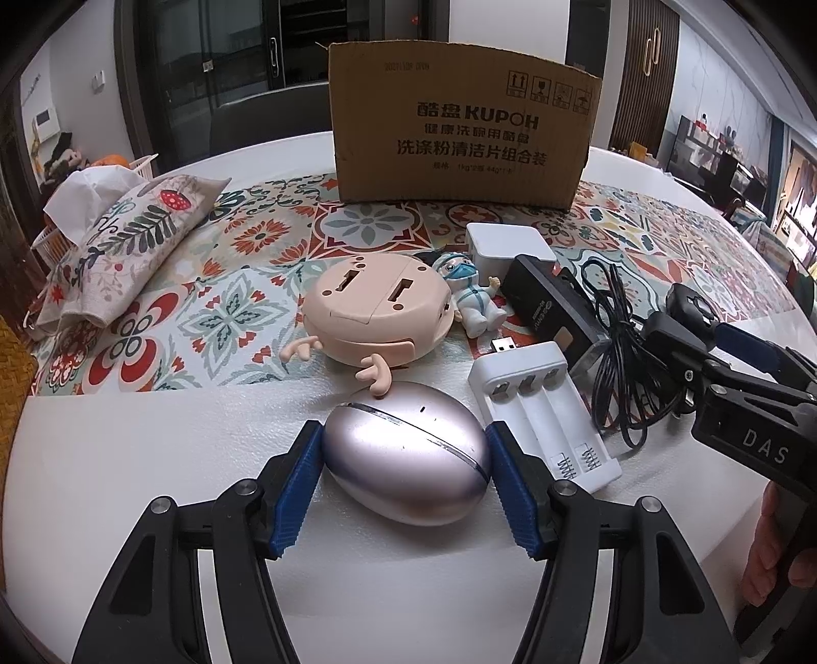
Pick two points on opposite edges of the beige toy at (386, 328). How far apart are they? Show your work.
Physical span ≈ 5.9 cm
Edge pixels: (309, 292), (431, 349)
Apparent span = √((431 - 309)² + (349 - 292)²) = 135 px
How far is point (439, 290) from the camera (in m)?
0.14
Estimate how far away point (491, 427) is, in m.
0.10
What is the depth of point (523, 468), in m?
0.08
